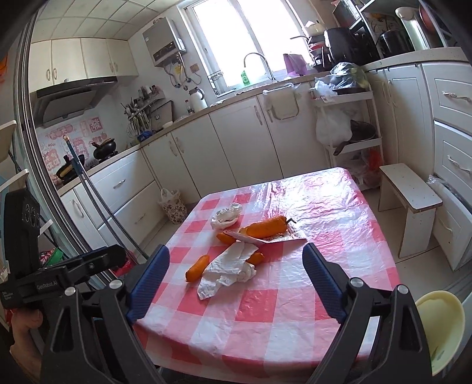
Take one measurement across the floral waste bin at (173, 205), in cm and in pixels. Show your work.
True span ≈ 18.6 cm
Edge pixels: (164, 211), (181, 198)
Span in pixels = √((181 - 164)² + (211 - 198)²) = 21 px
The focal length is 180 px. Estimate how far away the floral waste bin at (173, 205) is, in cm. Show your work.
Depth = focal length × true span / span in pixels = 180 × 18.6 / 21 = 159.4 cm
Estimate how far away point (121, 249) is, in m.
0.140
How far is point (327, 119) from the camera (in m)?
0.805
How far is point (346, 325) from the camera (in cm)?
4.6
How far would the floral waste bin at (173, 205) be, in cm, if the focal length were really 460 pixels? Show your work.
Depth = focal length × true span / span in pixels = 460 × 18.6 / 21 = 407.4 cm
